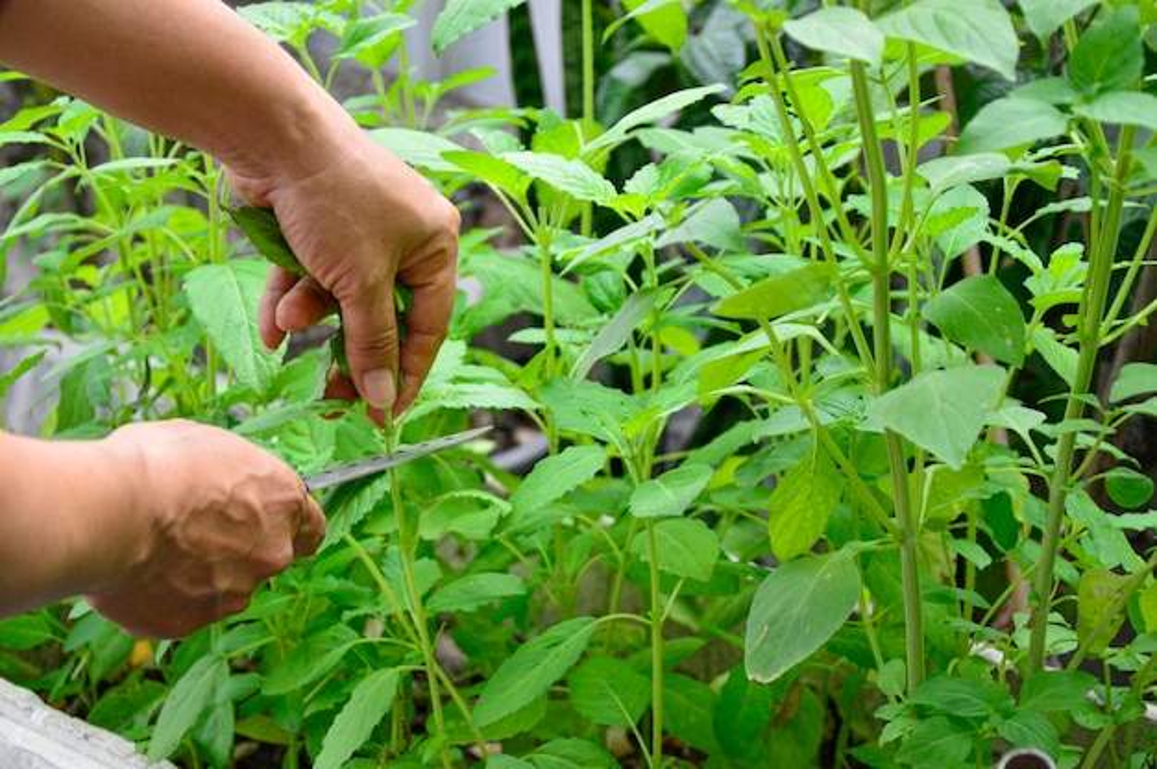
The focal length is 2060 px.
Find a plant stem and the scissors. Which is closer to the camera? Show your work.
Plant stem: at (886, 378), depth ≈ 112.0 cm
Scissors: at (387, 459), depth ≈ 124.8 cm
Comparison: 112.0 < 124.8
Closer: plant stem
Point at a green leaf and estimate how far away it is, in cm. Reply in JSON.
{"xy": [941, 409], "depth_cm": 101.2}
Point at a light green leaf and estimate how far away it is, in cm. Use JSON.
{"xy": [649, 117], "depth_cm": 122.0}
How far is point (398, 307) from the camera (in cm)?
126.9
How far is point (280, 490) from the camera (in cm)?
113.3
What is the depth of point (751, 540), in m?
1.467
